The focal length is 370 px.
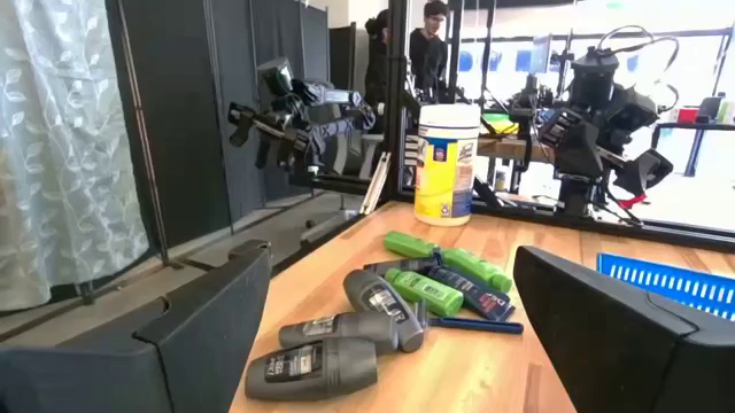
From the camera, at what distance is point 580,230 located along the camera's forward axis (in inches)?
26.74

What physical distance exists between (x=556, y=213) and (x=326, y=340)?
22.03 inches

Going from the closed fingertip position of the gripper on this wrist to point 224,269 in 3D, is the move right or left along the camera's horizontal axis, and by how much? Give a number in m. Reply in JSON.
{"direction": "left", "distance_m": 0.044}

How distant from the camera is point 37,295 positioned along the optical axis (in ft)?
5.395

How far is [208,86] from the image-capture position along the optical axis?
7.736 feet

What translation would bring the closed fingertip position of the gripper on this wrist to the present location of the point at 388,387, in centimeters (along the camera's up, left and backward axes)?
(-13.9, -0.9, -21.3)

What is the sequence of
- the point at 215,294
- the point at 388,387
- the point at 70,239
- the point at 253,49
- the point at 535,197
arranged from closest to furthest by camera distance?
1. the point at 215,294
2. the point at 388,387
3. the point at 535,197
4. the point at 70,239
5. the point at 253,49

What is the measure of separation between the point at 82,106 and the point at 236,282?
209.9 centimetres

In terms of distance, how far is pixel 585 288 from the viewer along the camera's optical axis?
7.9 cm

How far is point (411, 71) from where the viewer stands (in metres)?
0.774

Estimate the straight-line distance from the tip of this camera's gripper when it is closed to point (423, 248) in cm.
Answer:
44.6

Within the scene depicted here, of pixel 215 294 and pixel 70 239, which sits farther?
pixel 70 239

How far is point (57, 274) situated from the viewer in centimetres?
172.9

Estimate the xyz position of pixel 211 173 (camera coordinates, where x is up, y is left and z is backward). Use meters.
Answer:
(0.210, 1.036, -2.505)

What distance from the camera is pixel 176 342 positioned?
0.203 ft

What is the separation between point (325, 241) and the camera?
618 mm

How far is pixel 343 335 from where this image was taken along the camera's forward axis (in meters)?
0.337

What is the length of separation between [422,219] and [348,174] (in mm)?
296

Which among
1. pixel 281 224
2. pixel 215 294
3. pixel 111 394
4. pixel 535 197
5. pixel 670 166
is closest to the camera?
pixel 111 394

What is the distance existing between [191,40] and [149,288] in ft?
4.725

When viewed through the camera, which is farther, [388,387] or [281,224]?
[281,224]

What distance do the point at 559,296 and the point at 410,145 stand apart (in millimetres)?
734

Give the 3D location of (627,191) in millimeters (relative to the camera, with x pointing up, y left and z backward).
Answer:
(20, -375, -531)

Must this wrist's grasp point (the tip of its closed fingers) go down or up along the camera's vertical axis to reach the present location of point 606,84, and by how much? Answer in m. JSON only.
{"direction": "up", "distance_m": 0.192}

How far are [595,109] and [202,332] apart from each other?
0.633 metres

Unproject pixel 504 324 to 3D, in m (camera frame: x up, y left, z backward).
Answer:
(-0.128, -0.148, -0.399)

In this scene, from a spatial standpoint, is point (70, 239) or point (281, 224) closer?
point (70, 239)
